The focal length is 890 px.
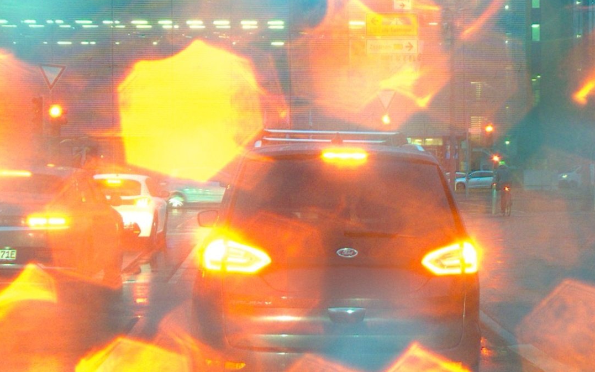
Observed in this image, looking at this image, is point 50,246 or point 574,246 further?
point 574,246

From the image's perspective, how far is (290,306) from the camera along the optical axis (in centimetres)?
505

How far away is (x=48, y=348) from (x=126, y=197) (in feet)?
27.2

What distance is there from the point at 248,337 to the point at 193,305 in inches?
14.0

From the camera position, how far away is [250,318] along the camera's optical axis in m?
4.99

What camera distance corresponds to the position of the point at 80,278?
10411 millimetres

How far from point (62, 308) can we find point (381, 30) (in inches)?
741

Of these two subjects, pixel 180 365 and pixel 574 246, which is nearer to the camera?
pixel 180 365

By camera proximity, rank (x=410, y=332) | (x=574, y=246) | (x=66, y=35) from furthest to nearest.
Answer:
(x=66, y=35) → (x=574, y=246) → (x=410, y=332)

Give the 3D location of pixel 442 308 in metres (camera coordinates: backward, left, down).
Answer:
(-5.07, -0.83, 0.67)

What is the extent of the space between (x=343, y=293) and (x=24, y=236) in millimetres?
6118

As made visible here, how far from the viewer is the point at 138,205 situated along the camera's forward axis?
18.3m

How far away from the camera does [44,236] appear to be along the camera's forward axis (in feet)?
33.6

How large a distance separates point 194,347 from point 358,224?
1.13 meters

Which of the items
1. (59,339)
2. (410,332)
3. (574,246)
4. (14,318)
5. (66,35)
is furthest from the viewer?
(66,35)

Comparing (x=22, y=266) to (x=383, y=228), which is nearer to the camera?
(x=383, y=228)

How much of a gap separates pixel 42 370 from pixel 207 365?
18.6ft

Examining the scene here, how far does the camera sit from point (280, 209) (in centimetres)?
516

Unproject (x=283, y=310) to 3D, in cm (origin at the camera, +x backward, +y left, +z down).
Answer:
(-505, 8, 67)

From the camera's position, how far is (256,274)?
5.08 metres

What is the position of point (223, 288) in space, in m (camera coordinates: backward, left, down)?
(-5.12, 0.42, 0.56)

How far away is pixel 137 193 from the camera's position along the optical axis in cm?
1830

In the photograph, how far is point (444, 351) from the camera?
512 centimetres
